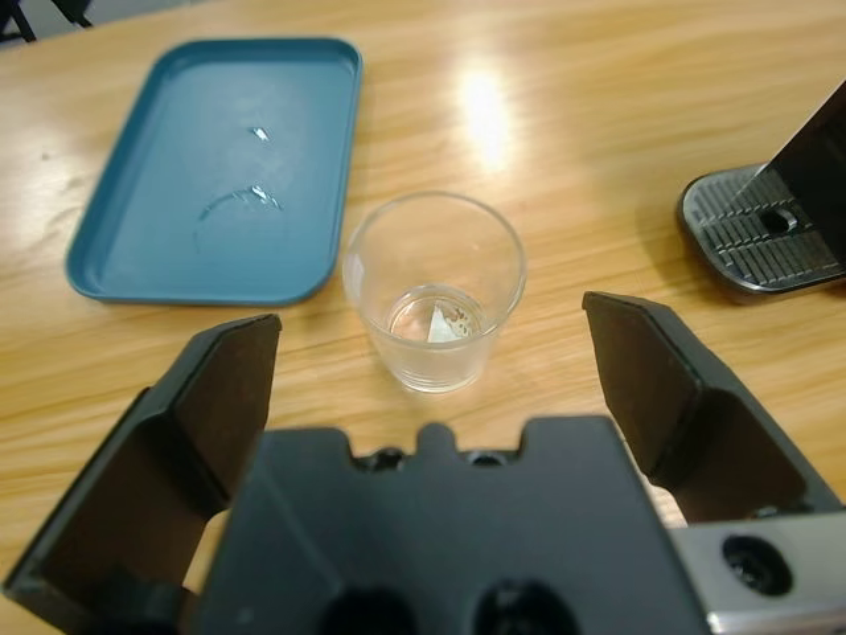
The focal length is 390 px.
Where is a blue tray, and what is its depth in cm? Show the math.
Pixel: (216, 208)
Opposite edges: (112, 155), (345, 186)
Span in the image = √((345 − 112)² + (186 − 155)²) = 235 px
True span ≈ 17.0 cm
Distance = focal length × true span ÷ span in the image = 390 × 17.0 ÷ 235 = 28.2 cm
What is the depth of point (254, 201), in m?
0.267
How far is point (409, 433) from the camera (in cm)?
21.0
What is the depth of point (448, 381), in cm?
20.5
